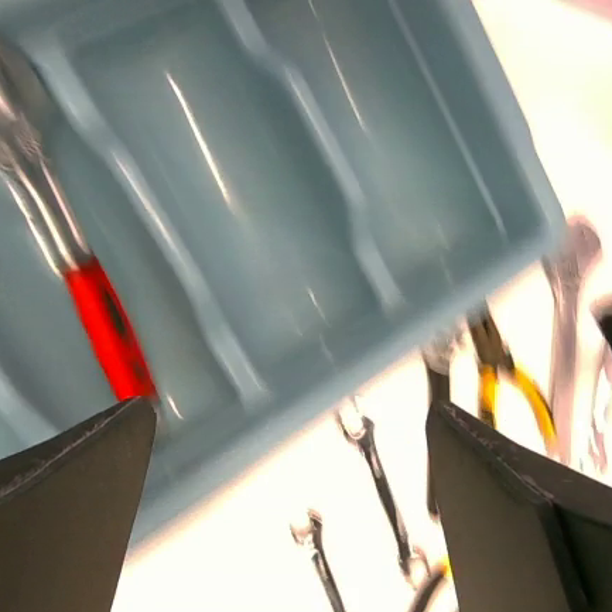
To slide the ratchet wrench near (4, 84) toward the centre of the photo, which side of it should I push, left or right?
Left
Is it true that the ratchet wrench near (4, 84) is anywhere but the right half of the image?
Yes
